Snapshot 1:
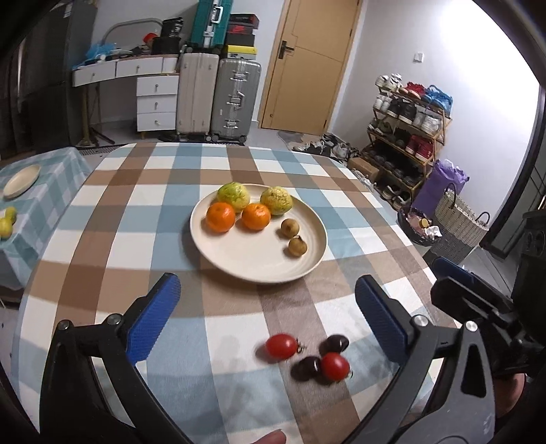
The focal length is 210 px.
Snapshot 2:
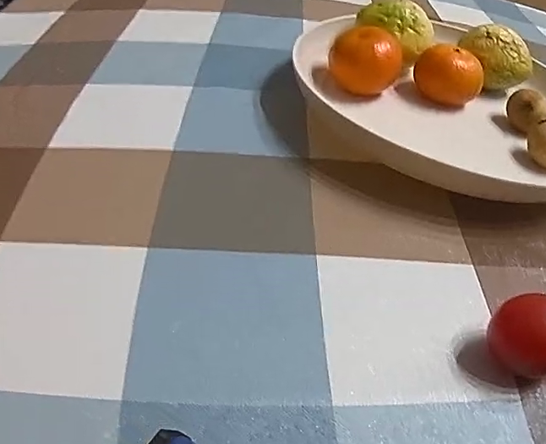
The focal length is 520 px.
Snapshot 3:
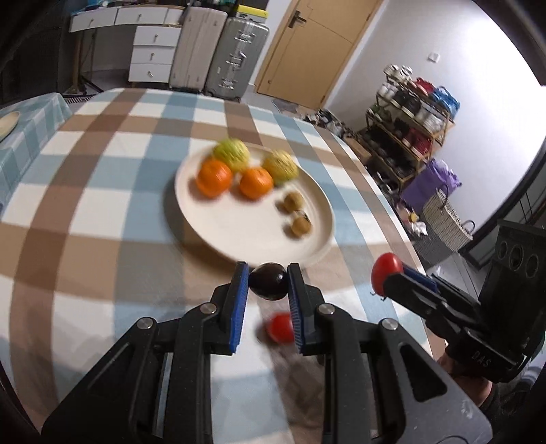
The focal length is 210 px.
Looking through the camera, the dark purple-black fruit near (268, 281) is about 117 mm away.
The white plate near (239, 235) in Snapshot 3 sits 222 mm from the camera.
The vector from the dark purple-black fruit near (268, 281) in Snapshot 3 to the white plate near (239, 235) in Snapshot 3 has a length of 110 mm.
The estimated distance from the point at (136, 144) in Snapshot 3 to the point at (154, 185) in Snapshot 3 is 94 mm.
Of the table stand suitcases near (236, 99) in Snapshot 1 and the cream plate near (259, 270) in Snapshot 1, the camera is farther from the table stand suitcases.
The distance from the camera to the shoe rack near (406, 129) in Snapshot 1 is 1416 mm.
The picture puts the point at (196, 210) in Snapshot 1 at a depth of 297 mm.
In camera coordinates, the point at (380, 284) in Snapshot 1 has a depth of 283 mm.
